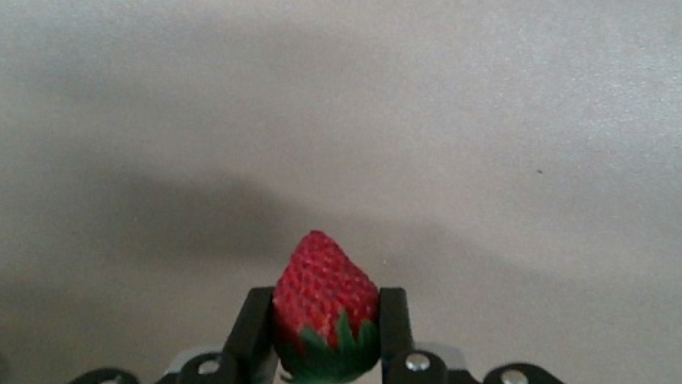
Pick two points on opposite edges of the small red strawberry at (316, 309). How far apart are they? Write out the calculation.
Actual span ≈ 2.7 cm
Endpoints: (274, 309), (378, 309)
Span in the image = 378 - 274 = 104 px
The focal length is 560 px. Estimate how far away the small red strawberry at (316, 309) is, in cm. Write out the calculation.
Depth = focal length × actual span / span in the image = 560 × 2.7 / 104 = 14.5 cm
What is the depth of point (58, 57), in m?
0.23
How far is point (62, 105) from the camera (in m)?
0.23
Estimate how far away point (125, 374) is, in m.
0.11
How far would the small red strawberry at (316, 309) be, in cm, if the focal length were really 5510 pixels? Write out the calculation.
Depth = focal length × actual span / span in the image = 5510 × 2.7 / 104 = 143.0 cm
